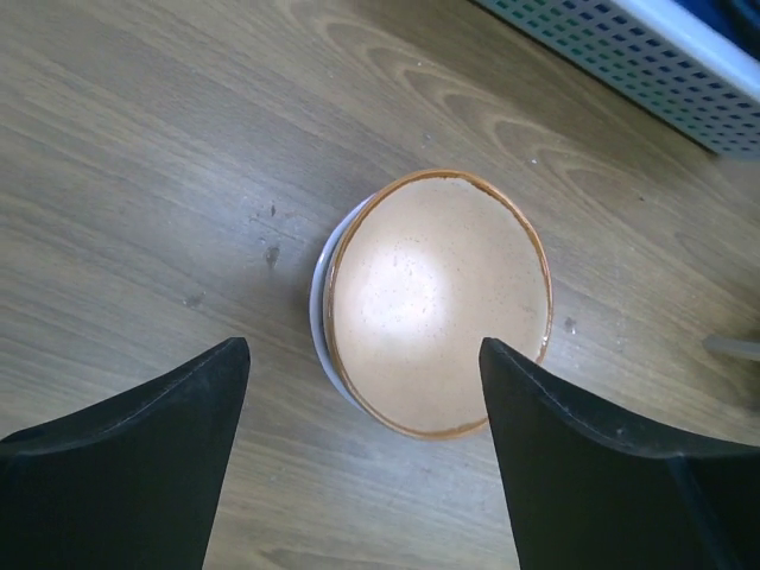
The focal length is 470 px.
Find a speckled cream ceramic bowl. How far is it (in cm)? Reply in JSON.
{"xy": [436, 267], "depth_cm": 20.2}
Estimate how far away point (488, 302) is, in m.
0.22
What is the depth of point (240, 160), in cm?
24.9
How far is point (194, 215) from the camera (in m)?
0.24
